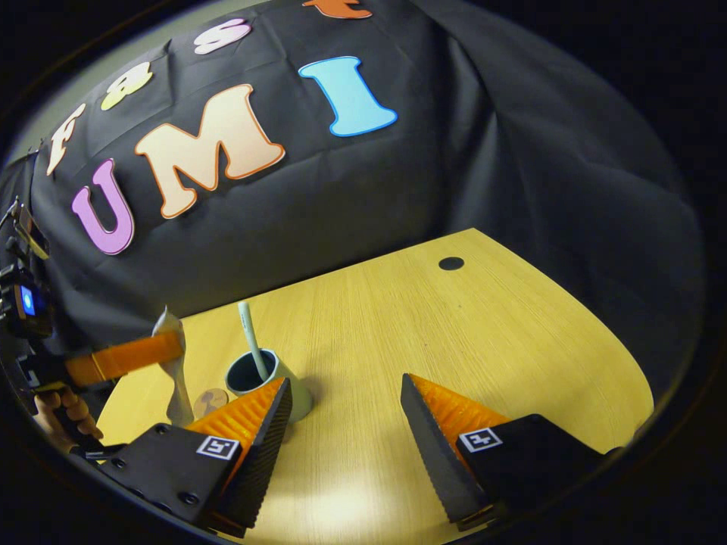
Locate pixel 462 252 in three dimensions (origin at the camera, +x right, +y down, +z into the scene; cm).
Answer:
(22.6, -5.2, 52.0)

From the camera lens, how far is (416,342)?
33.4 cm

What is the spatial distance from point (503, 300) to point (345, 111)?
1.873 feet

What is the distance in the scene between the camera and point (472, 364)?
10.45 inches

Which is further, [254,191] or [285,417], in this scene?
[254,191]

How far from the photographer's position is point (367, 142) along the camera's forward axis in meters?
0.511

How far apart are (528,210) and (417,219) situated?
1.243 ft

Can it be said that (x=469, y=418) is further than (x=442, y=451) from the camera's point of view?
Yes

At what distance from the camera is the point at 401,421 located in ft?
0.738

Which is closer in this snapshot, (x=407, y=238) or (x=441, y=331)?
(x=441, y=331)

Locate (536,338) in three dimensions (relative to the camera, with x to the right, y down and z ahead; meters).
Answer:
(0.236, 0.098, 0.256)

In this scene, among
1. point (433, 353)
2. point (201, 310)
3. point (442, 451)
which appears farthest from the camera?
point (201, 310)

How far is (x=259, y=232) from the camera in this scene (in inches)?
22.31

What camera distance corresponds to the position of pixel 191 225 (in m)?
0.506

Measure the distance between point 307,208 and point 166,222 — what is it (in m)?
0.394

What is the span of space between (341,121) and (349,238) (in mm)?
345

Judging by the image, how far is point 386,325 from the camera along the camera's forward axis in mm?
389

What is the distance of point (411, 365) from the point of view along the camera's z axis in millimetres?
298

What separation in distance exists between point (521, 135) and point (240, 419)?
2.798ft

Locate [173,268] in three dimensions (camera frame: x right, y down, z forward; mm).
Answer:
(-538, -18, 539)

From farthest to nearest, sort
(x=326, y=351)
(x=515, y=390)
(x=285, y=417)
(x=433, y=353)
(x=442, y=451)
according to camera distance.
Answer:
(x=326, y=351), (x=433, y=353), (x=515, y=390), (x=285, y=417), (x=442, y=451)

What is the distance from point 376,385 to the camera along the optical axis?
0.284 meters

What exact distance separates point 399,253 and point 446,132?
1.341 ft
